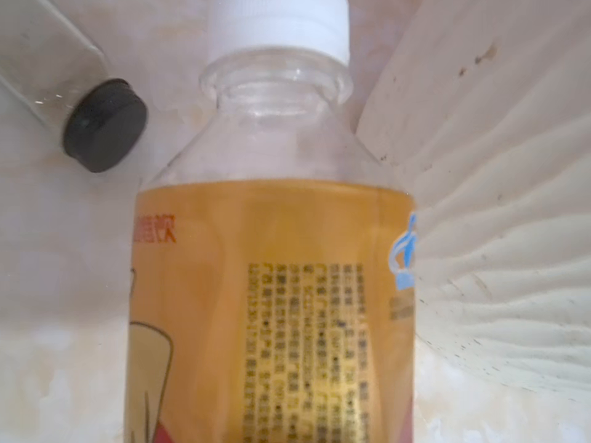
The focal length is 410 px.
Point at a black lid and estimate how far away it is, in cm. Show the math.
Location: (106, 123)
Opposite edges: (79, 161), (131, 89)
Size in pixels = √((131 - 79)² + (161 - 89)²) = 89 px
Actual size ≈ 4.0 cm
Distance = focal length · actual size / size in pixels = 410 · 4.0 / 89 = 18.4 cm
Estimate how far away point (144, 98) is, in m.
0.220
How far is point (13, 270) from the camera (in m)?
0.198
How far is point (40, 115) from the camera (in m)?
0.182
